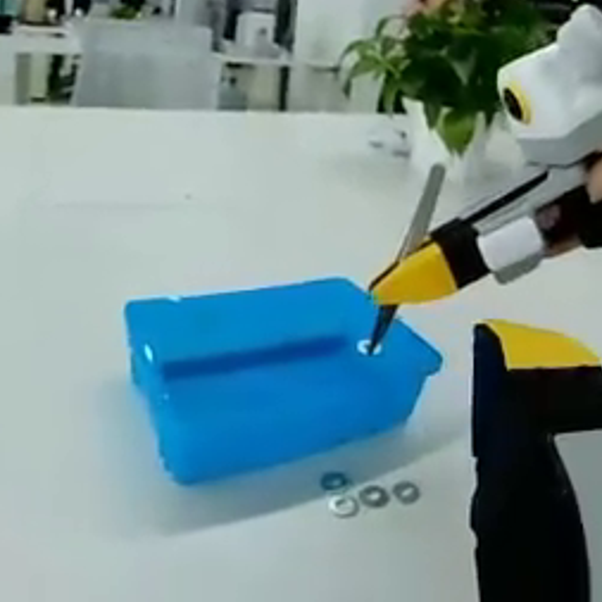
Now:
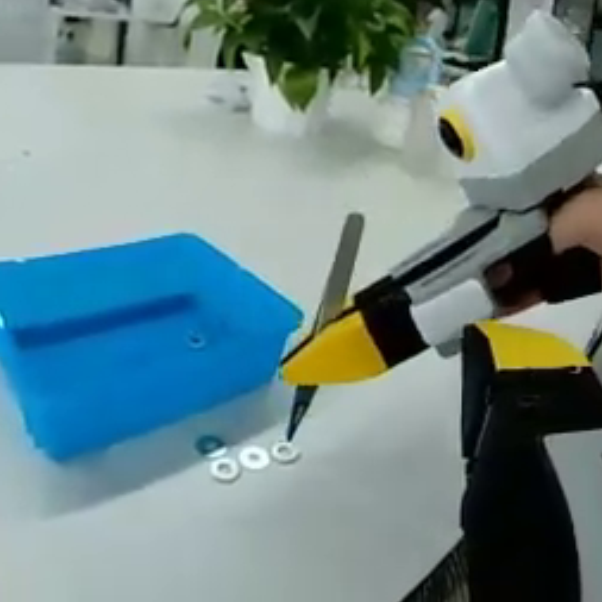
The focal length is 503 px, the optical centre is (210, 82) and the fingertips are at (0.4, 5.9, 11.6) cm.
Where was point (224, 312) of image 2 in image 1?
[369, 355]
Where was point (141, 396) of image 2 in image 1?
[278, 428]
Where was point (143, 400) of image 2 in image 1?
[279, 433]
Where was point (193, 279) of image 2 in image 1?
[342, 321]
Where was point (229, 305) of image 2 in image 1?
[374, 348]
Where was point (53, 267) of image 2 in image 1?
[205, 305]
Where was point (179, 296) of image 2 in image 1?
[327, 337]
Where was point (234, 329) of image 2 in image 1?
[376, 371]
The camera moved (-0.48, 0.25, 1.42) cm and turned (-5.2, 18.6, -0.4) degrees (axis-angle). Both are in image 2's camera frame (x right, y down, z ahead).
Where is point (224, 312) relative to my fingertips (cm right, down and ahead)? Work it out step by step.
Match in image 1: (369, 355)
Lens distortion: too large to triangulate
Depth by eye ≈ 32.2 cm
Right of the camera ≈ 1.0 cm
Down from the camera ≈ 15.9 cm
From the fingertips = (right, down, depth) - fingertips = (1.0, 15.9, 32.2) - (0.4, 5.9, 11.6) = (0.6, 10.0, 20.6) cm
Would closing now pinch that exact spot? no
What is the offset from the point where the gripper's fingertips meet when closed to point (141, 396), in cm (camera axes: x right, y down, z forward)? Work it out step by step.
Match in image 1: (278, 428)
Lens distortion: too large to triangulate
Depth by eye ≈ 20.8 cm
Right of the camera ≈ -3.3 cm
Down from the camera ≈ 15.2 cm
From the fingertips = (right, down, depth) - fingertips = (-3.3, 15.2, 20.8) - (0.4, 5.9, 11.6) = (-3.7, 9.3, 9.2) cm
Would closing now pinch that exact spot? no
